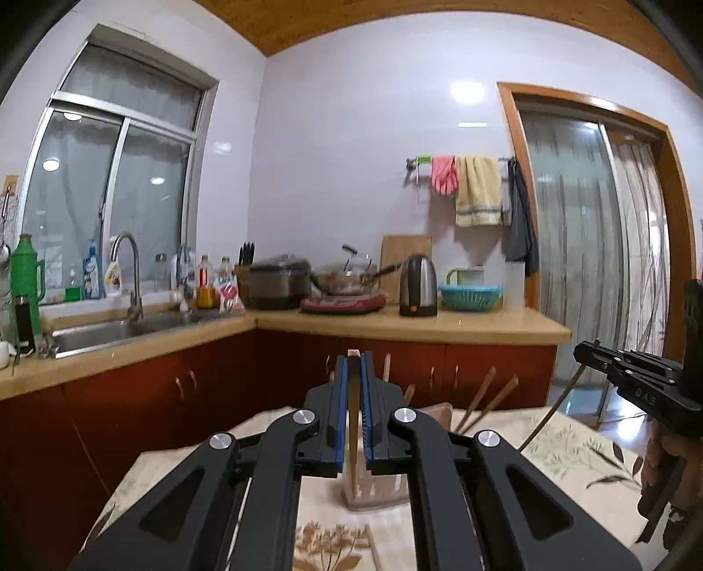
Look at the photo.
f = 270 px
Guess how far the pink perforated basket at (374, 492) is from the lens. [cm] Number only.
31.9
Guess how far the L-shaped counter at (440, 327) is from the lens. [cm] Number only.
79.1
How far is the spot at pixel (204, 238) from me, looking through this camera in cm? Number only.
136.8
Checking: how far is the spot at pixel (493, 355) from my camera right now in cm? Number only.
72.2
